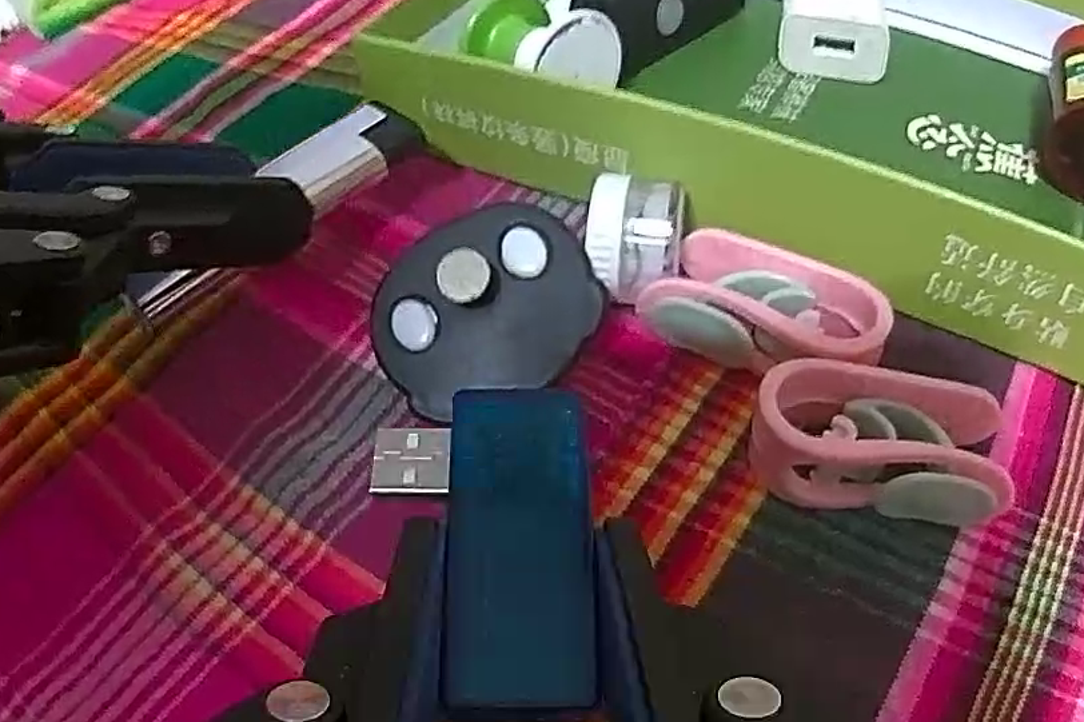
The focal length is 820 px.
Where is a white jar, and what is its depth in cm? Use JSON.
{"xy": [638, 236], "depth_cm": 15.8}
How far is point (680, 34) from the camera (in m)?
0.237
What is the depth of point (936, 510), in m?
0.129
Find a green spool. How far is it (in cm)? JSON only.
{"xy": [538, 43], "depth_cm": 20.0}
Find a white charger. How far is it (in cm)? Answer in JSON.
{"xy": [832, 36], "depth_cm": 21.4}
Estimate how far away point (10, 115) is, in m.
0.287
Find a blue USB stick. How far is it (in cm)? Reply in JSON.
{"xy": [518, 577], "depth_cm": 11.3}
